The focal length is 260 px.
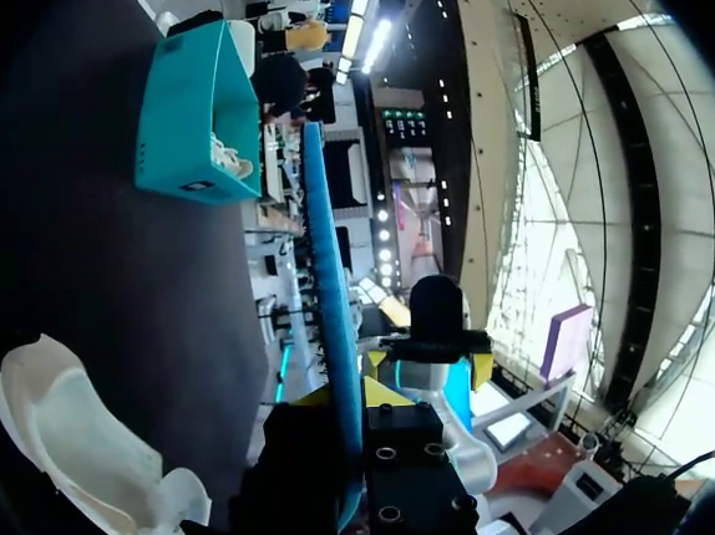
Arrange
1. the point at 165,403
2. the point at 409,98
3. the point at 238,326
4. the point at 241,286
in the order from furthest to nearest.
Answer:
the point at 409,98, the point at 241,286, the point at 238,326, the point at 165,403

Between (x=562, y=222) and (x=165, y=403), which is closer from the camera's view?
(x=165, y=403)

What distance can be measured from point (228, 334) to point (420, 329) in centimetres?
53.5

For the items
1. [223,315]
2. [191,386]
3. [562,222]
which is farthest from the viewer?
[562,222]

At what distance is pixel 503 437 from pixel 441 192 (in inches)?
228.58

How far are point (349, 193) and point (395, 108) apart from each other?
2.747m

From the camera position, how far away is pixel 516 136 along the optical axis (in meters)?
4.557

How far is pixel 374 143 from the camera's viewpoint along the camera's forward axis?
6.390 m

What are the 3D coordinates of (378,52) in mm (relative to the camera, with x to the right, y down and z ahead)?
(531, -5435, 4997)

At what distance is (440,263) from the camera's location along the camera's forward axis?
265.64 inches

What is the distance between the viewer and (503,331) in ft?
17.058

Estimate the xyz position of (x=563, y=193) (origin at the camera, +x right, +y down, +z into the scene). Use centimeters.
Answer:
(411.7, -152.9, 392.8)

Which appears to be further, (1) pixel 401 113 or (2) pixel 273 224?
(1) pixel 401 113

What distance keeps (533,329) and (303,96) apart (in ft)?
18.220

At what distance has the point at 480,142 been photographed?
4923mm

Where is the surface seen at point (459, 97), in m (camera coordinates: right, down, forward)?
(2.466, -4.161, 5.099)

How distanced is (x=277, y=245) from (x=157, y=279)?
1746 mm

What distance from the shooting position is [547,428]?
2067 millimetres

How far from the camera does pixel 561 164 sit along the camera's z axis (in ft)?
12.522

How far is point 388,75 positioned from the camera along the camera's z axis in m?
5.837

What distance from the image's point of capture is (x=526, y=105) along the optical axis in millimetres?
3993

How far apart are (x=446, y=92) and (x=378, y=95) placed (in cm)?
184.7

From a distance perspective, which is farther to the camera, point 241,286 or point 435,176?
point 435,176
